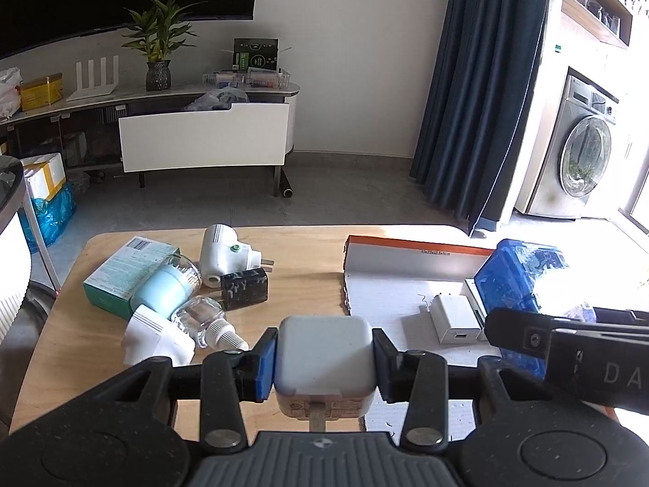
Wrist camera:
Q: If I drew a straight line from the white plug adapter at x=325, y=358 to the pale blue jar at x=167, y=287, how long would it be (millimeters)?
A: Somewhere around 216 mm.
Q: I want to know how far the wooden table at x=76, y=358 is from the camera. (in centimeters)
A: The depth is 24.5 cm.
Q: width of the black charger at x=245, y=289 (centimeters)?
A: Something like 4.6 cm.
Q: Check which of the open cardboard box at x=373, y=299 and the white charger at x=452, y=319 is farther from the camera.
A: The open cardboard box, it's more distant.
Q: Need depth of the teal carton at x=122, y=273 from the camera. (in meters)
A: It's roughly 0.303 m from the lens.
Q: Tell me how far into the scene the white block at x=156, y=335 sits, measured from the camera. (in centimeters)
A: 23.0 cm from the camera.
